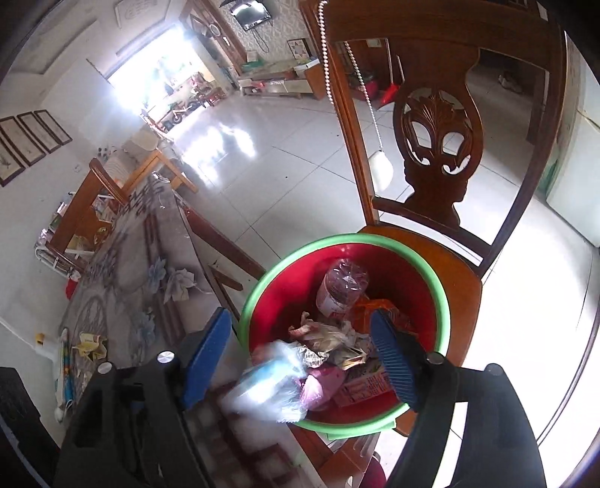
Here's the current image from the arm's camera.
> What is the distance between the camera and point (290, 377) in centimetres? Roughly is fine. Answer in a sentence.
It's roughly 20 cm from the lens.
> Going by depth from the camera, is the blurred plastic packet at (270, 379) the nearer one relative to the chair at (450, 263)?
yes
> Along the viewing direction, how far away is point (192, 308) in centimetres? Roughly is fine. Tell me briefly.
Somewhere near 25 cm.
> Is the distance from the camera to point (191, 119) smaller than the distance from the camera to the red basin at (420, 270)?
no
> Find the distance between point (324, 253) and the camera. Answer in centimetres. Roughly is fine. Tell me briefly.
Somewhere near 32 cm.
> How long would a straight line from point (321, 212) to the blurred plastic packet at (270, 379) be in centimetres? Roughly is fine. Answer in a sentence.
It's about 112 cm.
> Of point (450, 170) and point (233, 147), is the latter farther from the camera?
yes
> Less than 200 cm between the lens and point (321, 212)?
yes
